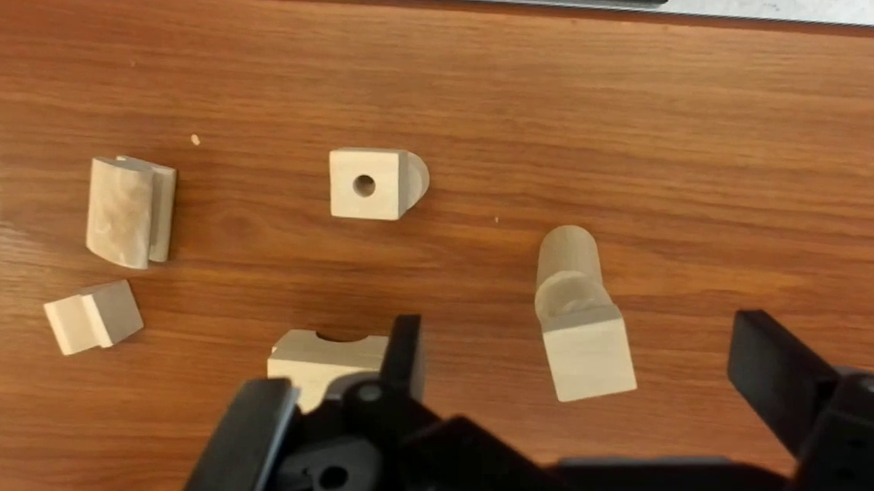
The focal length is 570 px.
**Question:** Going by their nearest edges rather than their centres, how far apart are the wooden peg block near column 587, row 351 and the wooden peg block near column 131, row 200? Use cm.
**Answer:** 20.1cm

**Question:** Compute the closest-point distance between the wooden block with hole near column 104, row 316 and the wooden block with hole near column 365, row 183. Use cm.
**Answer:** 15.5cm

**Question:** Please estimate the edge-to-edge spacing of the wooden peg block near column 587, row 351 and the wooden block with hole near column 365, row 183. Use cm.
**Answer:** 6.4cm

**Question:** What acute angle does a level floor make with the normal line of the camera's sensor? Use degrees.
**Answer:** 76 degrees

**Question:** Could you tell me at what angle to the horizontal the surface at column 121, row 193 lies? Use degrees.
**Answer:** 11 degrees

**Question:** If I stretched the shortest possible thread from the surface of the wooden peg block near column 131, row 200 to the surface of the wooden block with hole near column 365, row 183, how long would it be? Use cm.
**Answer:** 10.8cm

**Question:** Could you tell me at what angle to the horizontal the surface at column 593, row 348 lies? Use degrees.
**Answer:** 8 degrees

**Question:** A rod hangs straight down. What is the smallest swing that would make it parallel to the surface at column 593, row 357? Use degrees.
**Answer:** 83 degrees

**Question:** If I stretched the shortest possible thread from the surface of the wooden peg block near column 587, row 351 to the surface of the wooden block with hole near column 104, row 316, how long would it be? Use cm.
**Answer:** 23.3cm

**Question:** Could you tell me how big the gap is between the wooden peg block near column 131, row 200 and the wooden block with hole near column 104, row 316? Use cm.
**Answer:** 2.2cm

